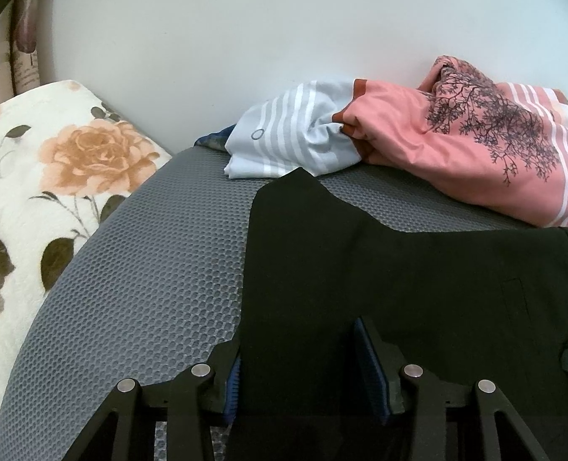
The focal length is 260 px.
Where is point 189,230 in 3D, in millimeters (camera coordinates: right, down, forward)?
(-81, -1, 211)

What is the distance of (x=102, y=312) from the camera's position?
0.146m

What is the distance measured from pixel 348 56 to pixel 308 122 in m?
0.166

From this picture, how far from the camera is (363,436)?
0.259ft

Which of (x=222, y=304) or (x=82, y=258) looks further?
(x=82, y=258)

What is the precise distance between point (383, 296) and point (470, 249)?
7.6 cm

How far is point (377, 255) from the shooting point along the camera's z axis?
0.148m

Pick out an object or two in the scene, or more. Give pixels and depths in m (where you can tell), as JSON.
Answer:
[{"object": "flowery pillow", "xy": [30, 179]}, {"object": "black pants", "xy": [387, 284], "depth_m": 0.134}, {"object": "grey bed", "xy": [135, 284], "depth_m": 0.166}, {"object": "pink blanket", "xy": [492, 154], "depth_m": 0.189}, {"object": "white wall", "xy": [261, 33], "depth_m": 0.305}]

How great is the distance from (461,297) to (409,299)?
1.38 inches

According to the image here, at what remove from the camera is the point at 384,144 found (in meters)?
0.231

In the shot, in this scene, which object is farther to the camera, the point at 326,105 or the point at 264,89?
the point at 264,89

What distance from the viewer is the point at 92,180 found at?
0.787ft

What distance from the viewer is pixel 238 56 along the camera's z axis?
334 millimetres

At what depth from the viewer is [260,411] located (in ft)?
0.277

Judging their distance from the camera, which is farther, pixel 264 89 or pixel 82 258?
pixel 264 89

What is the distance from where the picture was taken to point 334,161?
264mm

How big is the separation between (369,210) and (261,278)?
142mm

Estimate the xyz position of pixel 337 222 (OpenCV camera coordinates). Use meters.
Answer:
(0.034, -0.005, 0.163)
